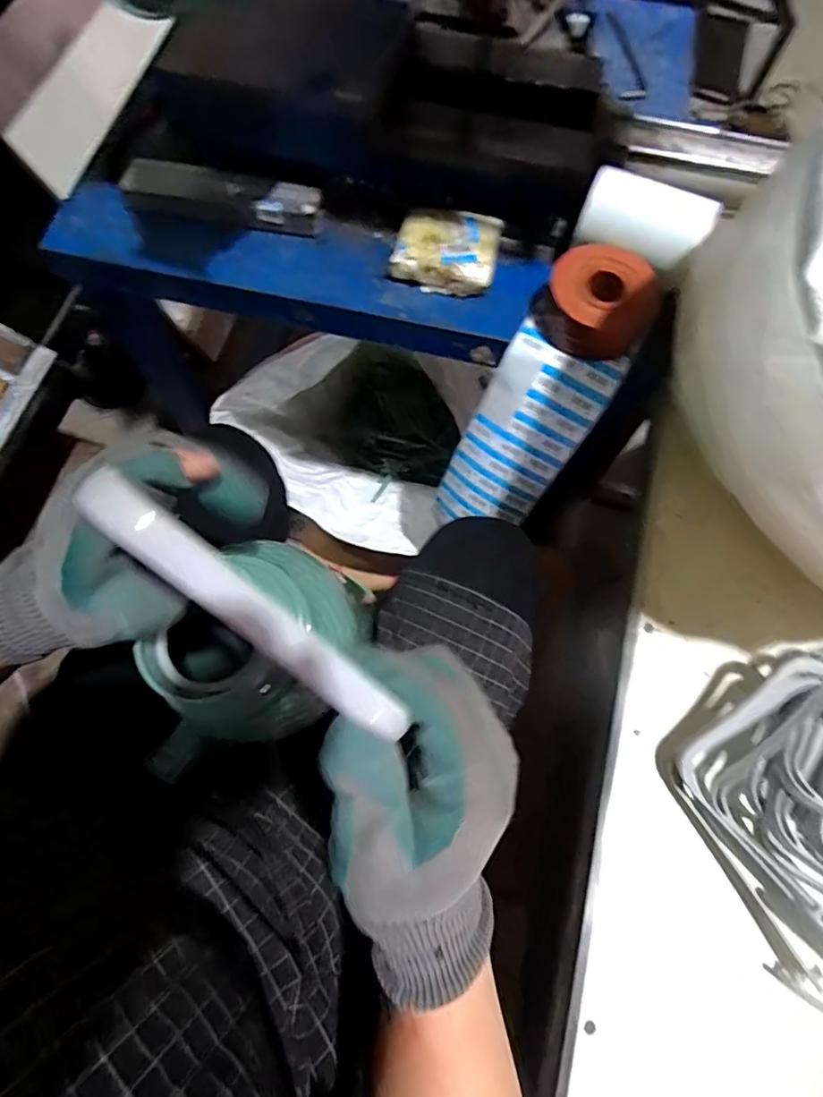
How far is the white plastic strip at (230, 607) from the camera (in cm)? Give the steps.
Edges: (83, 482), (403, 736)
Real size ≈ 14.1 cm
Size in pixels = √((403 - 83)² + (736 - 482)²) = 409 px
Focal length ≈ 550 px
Depth = focal length · real size / size in pixels = 550 · 14.1 / 409 = 19.0 cm
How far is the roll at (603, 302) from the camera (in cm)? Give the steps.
Edges: (628, 250), (568, 354)
Real size ≈ 11.7 cm
Size in pixels = √((628 - 568)² + (354 - 250)²) = 120 px
Depth = focal length · real size / size in pixels = 550 · 11.7 / 120 = 53.6 cm
